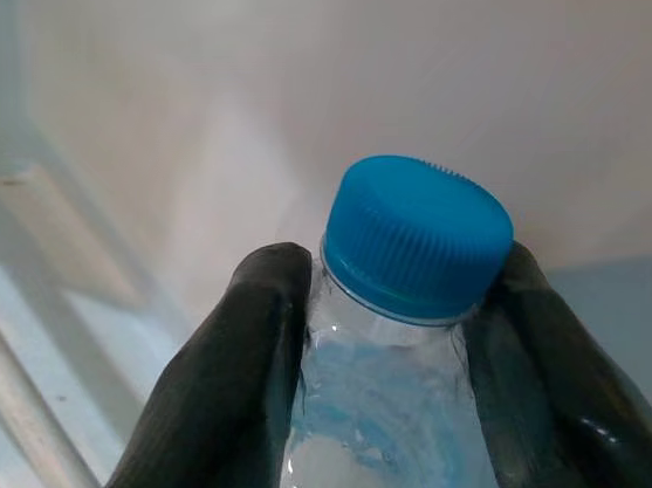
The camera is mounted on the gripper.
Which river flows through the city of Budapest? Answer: The Danube
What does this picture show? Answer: A clear plastic bottle with a blue screw cap is held between two dark gripper fingers.
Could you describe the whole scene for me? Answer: Two dark, shiny gripper fingers hold a clear bottle with a ridged blue cap, seen from above at an angle. Behind it is a blurry, pale off-white surface, with light bluish areas at the sides. A pale, bar-like strip runs diagonally at the lower left.
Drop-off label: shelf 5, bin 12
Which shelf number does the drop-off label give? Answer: The label gives shelf 5.
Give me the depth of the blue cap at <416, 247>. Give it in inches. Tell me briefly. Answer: Somewhere near 2.7 in.
